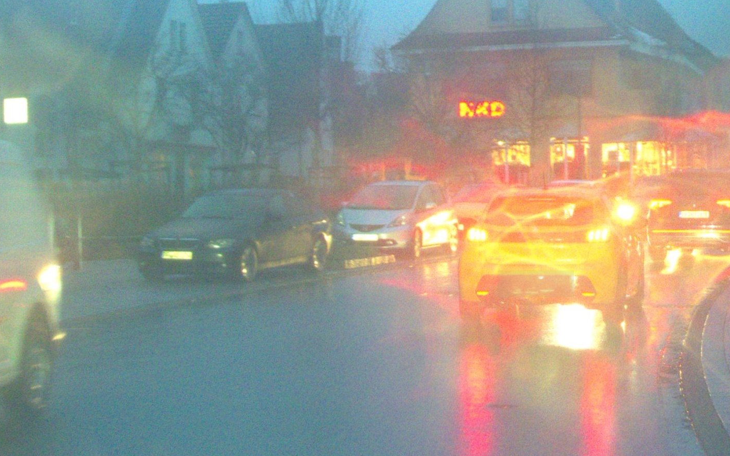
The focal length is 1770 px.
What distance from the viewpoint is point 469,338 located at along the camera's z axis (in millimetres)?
17584

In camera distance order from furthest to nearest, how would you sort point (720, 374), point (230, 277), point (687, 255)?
1. point (687, 255)
2. point (230, 277)
3. point (720, 374)

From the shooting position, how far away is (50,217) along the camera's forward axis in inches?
465

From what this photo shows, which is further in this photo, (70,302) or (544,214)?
(544,214)

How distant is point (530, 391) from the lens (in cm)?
1763

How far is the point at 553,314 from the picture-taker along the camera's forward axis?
17.6 metres

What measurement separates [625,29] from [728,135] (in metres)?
9.18

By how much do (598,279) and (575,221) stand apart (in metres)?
0.63

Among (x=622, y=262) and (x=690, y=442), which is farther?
(x=622, y=262)

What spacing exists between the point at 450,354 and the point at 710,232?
13289 millimetres

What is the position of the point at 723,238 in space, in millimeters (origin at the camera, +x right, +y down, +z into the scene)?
(6073, 181, 29966)

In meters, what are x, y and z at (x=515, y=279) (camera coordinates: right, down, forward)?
(1.49, 0.51, 17.59)

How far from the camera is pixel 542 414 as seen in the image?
17521 mm

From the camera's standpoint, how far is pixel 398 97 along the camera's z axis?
1785 inches

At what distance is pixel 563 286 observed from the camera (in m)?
17.5

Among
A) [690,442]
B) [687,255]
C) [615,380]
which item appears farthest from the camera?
[687,255]

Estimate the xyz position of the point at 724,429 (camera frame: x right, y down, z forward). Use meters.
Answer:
(2.16, 1.21, 10.64)

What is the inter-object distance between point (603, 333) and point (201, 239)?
10.6 meters

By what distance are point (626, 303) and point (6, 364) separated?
827 centimetres

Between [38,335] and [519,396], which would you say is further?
[519,396]

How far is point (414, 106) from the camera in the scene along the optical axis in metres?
55.2

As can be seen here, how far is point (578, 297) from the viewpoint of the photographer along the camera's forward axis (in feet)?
57.6

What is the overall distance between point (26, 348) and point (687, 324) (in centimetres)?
2072
